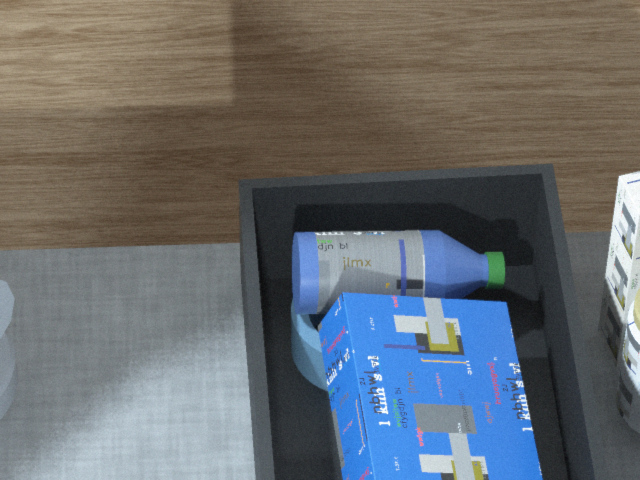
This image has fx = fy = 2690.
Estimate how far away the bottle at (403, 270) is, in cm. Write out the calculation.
Actual size ≈ 17.2 cm
Opposite edges: (292, 273), (504, 269)
Apparent size = √((504 − 292)² + (273 − 269)²) = 212 px
Distance from the camera = focal length × actual size / apparent size = 2690 × 17.2 / 212 = 218.2 cm
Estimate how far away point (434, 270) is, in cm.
215.6
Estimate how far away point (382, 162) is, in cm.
273.2
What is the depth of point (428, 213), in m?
2.238
